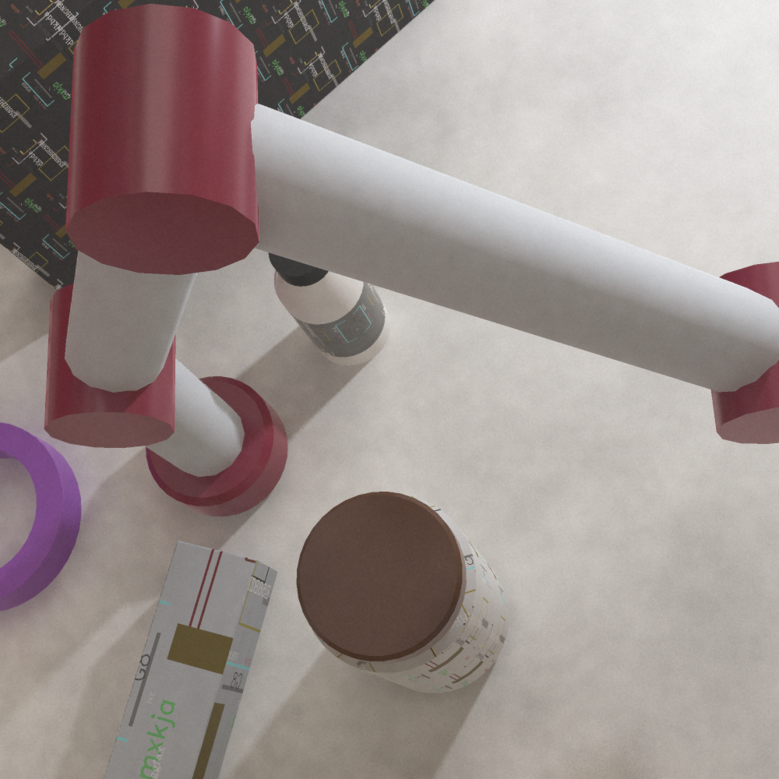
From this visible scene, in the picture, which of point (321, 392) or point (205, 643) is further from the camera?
point (321, 392)

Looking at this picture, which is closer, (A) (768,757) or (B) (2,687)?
(A) (768,757)

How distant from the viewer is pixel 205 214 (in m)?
0.36

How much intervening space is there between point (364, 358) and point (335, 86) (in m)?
0.18

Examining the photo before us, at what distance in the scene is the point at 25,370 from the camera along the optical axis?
75.5 cm

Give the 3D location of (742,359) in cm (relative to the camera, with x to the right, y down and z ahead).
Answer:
(13.8, -1.2, 48.3)

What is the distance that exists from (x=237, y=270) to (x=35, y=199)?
0.13 meters

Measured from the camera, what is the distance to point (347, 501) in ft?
1.76

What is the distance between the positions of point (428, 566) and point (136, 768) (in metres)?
0.21

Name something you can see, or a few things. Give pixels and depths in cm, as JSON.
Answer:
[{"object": "jar", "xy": [402, 593], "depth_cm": 51.8}]

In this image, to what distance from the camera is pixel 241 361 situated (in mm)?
726

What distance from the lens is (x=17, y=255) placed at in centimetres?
68.1

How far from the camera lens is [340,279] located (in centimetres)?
62.8

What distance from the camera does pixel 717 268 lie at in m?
0.68

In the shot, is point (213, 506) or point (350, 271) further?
point (213, 506)

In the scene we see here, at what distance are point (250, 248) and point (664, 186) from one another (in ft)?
1.27

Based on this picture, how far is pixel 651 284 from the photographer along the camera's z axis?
454mm

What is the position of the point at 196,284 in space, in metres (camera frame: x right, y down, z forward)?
(-0.117, -0.063, 0.748)
